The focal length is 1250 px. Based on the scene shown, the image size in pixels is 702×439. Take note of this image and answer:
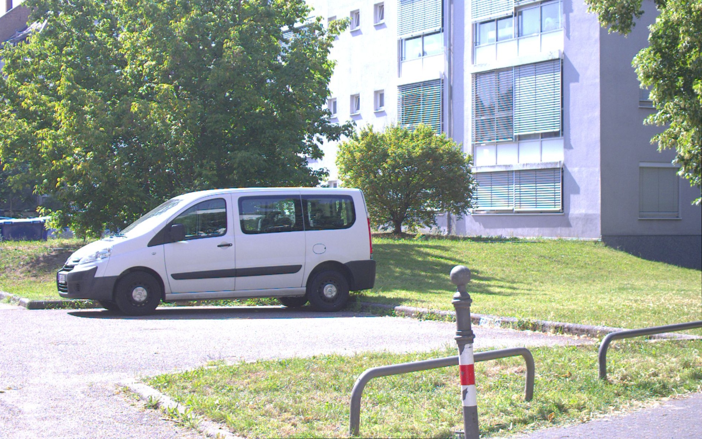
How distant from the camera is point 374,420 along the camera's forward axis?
320 inches

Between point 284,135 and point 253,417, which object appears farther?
point 284,135

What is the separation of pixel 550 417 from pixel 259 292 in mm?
10993

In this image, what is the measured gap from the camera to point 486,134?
128ft

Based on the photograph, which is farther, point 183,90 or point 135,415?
point 183,90

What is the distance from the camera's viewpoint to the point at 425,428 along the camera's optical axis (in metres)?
7.97

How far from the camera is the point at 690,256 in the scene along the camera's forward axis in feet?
115

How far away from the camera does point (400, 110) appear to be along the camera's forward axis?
4351 centimetres

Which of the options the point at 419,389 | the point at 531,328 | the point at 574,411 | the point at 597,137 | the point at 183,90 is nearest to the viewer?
the point at 574,411

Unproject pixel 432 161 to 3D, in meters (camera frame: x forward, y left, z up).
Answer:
(34.18, -2.29, 1.44)

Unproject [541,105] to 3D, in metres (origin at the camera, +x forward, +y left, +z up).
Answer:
(36.55, -5.62, 3.17)

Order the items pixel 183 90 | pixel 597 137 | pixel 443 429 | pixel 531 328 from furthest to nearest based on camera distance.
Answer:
pixel 597 137 > pixel 183 90 > pixel 531 328 > pixel 443 429

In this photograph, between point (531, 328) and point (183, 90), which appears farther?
point (183, 90)

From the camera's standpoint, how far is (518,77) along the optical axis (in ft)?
123

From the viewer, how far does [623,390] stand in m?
9.52

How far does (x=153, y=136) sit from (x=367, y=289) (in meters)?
10.8

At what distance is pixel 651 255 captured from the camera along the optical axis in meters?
34.4

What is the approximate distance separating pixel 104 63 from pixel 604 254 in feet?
43.7

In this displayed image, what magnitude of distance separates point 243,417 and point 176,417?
0.58 m

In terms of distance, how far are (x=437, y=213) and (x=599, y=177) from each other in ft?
15.0

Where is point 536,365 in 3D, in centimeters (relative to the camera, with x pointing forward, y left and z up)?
(1038, -156, -124)

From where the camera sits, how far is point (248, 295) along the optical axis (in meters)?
18.9

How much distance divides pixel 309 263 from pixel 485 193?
16.4 m
